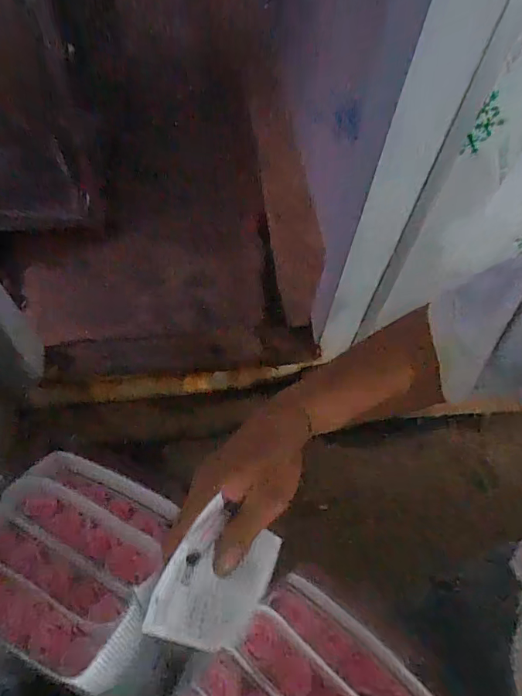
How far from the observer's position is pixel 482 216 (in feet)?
2.926

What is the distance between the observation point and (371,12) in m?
0.525

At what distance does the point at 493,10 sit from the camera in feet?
1.866

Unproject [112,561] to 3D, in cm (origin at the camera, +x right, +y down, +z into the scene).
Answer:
(-14.4, 20.8, 40.2)

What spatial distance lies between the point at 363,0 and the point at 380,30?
0.268 feet

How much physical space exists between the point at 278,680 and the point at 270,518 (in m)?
0.155

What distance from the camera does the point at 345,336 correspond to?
1.129m

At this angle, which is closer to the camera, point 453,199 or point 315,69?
point 315,69

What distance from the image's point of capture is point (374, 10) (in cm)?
52.6

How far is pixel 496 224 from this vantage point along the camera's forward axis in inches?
35.95

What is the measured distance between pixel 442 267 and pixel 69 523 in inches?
34.89

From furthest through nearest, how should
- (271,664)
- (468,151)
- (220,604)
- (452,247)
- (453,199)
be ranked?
(452,247)
(453,199)
(468,151)
(271,664)
(220,604)

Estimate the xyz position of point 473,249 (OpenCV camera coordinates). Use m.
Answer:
(0.431, -0.195, 0.966)

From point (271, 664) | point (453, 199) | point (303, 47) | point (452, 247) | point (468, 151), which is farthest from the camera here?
point (452, 247)

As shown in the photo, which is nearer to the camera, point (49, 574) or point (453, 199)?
point (49, 574)

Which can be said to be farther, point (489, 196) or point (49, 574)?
point (489, 196)

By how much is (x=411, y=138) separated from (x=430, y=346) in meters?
0.428

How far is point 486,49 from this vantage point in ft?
2.003

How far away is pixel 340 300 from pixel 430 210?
26.2 cm

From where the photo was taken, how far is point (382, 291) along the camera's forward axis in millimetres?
1032

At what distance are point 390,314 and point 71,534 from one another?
34.41 inches

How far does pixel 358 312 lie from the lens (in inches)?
42.05

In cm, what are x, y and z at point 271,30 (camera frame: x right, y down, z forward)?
(0.7, -31.0, 46.5)
